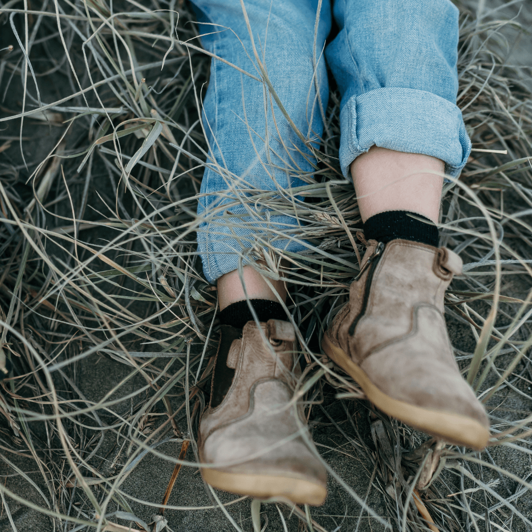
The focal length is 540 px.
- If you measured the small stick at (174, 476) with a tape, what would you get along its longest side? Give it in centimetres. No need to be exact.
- It's 8 cm long.
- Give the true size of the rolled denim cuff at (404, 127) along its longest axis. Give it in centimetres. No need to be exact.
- 12 cm, roughly.
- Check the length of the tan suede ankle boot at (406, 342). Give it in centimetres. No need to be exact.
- Around 18 cm, longest side.
